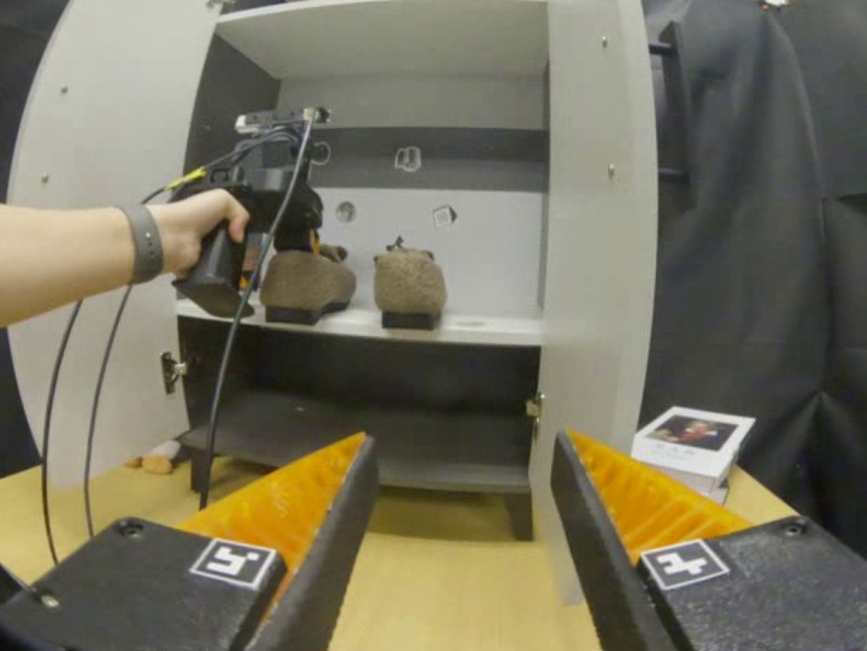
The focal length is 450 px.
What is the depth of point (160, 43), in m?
0.392
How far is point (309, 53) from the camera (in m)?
0.638
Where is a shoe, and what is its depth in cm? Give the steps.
Pixel: (411, 282)
Opposite edges: (374, 283), (444, 283)
Size in the image = 444 - 374 = 70 px
Physical size: about 6.8 cm
Depth = focal length * physical size / size in the image = 450 * 6.8 / 70 = 43.7 cm
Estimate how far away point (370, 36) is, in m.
0.587
